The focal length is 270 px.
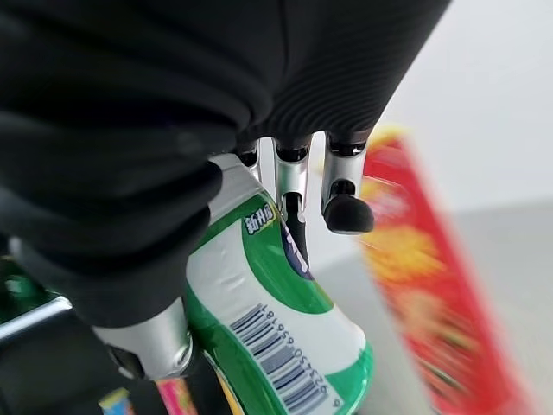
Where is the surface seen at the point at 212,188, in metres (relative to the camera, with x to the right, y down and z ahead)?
(-0.013, -0.008, 0.069)

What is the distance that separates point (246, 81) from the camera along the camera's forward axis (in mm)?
56

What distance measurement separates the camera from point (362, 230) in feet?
0.44

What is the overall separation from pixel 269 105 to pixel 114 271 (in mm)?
53

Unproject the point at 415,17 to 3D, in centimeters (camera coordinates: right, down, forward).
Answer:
(2.8, -3.7, 5.0)

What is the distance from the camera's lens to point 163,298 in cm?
7.2

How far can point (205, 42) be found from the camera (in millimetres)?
44

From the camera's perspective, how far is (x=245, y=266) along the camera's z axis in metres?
0.09

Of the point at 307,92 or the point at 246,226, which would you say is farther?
the point at 246,226

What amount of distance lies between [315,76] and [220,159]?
0.145 ft

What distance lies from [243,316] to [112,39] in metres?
0.08

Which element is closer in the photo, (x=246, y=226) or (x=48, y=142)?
(x=48, y=142)

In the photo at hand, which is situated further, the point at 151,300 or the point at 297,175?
the point at 297,175

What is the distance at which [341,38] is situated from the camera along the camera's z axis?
52 millimetres

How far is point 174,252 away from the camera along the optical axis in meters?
0.07

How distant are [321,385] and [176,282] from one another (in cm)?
6.1

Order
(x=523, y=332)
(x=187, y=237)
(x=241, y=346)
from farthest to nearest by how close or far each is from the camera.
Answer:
1. (x=523, y=332)
2. (x=241, y=346)
3. (x=187, y=237)

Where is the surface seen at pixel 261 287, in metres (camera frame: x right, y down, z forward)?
(-0.001, 0.023, 0.092)

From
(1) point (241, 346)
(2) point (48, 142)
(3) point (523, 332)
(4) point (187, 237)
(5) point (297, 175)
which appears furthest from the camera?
(3) point (523, 332)

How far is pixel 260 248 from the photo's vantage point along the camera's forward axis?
3.66 inches

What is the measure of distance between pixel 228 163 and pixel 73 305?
0.06 m

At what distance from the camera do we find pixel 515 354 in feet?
0.74

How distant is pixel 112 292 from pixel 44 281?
0.050ft
